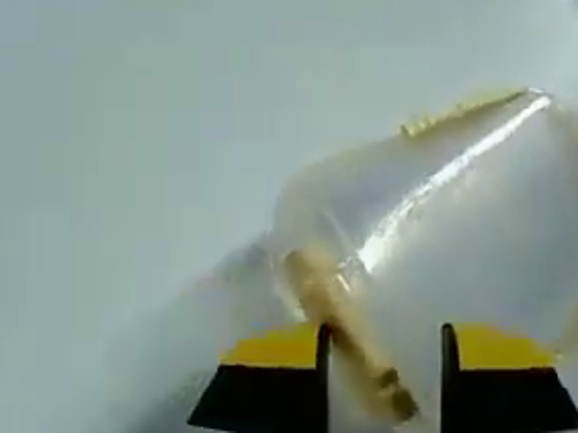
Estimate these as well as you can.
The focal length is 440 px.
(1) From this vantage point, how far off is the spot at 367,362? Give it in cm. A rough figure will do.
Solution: Approx. 12 cm
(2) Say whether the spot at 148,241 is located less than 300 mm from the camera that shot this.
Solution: Yes
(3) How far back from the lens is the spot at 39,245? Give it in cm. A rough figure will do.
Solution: Approx. 18 cm
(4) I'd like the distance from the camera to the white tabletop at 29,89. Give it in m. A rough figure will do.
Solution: Approx. 0.20 m
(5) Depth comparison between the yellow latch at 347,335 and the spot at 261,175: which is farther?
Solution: The spot at 261,175
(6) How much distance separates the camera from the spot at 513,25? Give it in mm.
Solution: Approx. 354 mm
